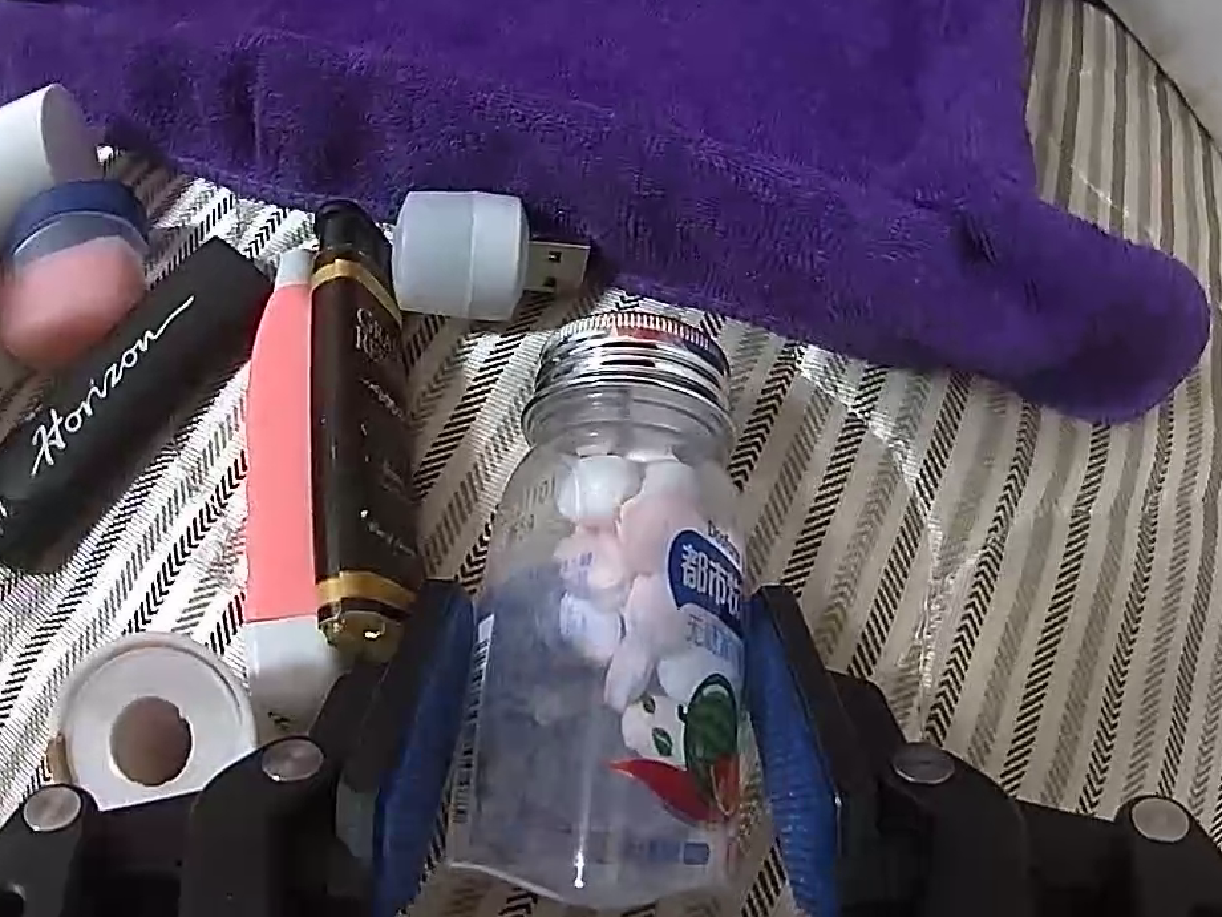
From the camera's perspective, is 'to the right of the pink-and-blue jar near (x=75, y=281)' a wrong description of where the white USB adapter near (x=466, y=254) is?
no
If the photo were cut vertically halfway between the pink-and-blue jar near (x=75, y=281) and the white USB adapter near (x=466, y=254), would the white USB adapter near (x=466, y=254) be on the right or left piece?
right
With depth measured from the camera, does `depth(the white tape roll near (x=154, y=726)) > depth(the pink-and-blue jar near (x=75, y=281))` hold?
no
Which of the pink-and-blue jar near (x=75, y=281) or the white tape roll near (x=154, y=726) would a wiper moving upward from the image's bottom border reach sooner?
the white tape roll
